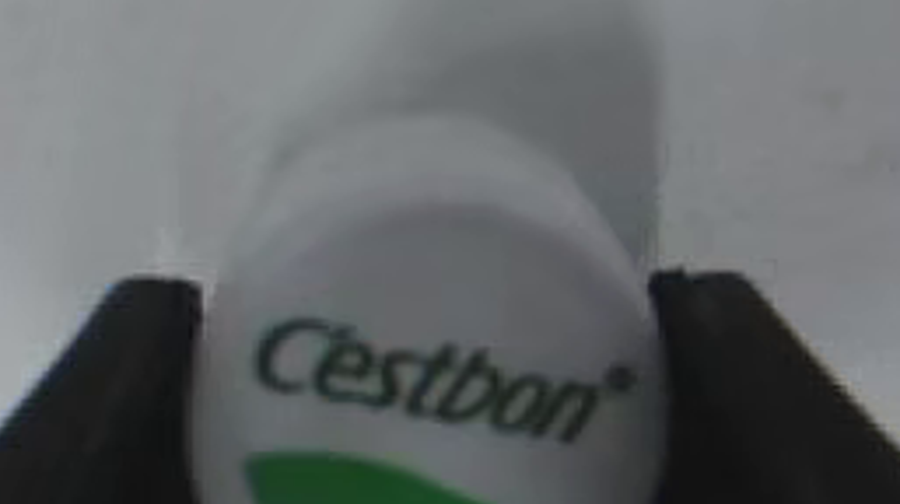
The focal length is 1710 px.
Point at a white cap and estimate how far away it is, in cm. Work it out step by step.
Pixel: (432, 425)
Edges: (194, 383), (663, 383)
Apparent size = 663 − 194 = 469 px
Physical size ≈ 2.9 cm
Depth = focal length × physical size ÷ apparent size = 1710 × 2.9 ÷ 469 = 10.6 cm
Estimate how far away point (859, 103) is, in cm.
11.7
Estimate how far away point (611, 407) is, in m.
0.10
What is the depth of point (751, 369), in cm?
10.1
